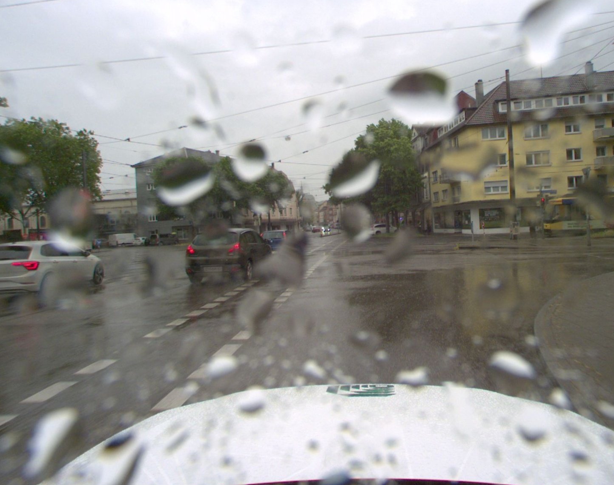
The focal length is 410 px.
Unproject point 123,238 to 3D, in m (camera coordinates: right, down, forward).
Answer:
(-30.40, -0.83, 73.98)

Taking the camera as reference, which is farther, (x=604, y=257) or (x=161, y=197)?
(x=161, y=197)

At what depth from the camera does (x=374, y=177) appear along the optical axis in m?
47.5

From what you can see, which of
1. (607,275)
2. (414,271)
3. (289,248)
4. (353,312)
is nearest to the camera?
(353,312)

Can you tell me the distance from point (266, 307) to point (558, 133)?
136ft

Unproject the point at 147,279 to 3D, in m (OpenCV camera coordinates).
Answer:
(-5.13, 1.19, 14.31)

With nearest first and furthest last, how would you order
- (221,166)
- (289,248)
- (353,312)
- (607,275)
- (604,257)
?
(353,312)
(607,275)
(289,248)
(604,257)
(221,166)

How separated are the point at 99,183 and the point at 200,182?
17.4 metres

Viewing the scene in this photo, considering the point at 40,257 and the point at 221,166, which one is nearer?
the point at 40,257

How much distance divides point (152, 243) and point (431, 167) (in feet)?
150

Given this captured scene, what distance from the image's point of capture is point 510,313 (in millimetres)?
6771

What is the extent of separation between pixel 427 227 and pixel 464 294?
53611mm

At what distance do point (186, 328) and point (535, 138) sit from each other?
40228 mm

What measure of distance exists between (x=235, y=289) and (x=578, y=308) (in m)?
7.82

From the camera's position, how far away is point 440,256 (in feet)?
58.3

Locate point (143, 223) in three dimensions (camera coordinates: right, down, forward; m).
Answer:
(-29.58, -3.54, 80.27)

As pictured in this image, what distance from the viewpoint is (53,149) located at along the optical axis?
58964 millimetres

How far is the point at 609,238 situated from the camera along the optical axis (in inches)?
992

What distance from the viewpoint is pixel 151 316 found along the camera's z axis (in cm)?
804

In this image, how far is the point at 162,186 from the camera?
6361 cm

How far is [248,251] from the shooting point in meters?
12.0

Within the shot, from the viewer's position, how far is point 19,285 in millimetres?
10290

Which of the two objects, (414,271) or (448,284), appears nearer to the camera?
(448,284)
